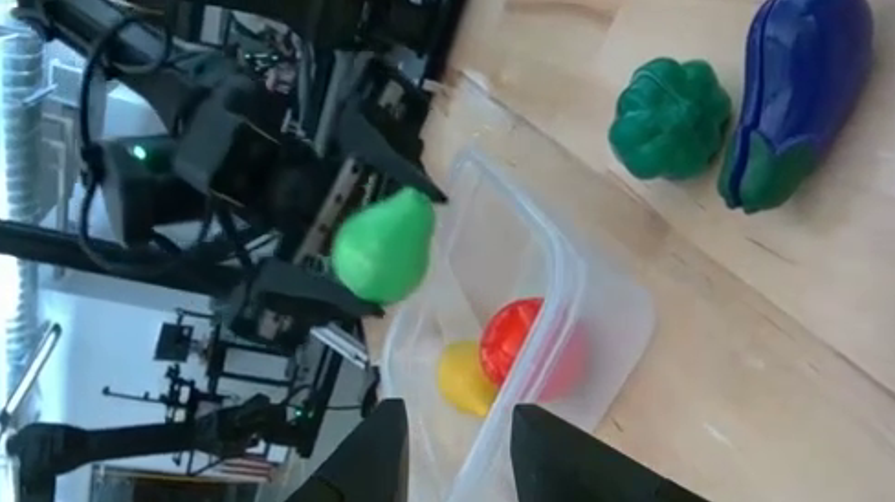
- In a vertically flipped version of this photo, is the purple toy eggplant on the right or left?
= right
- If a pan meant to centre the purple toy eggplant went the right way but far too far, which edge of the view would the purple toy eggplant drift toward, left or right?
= left
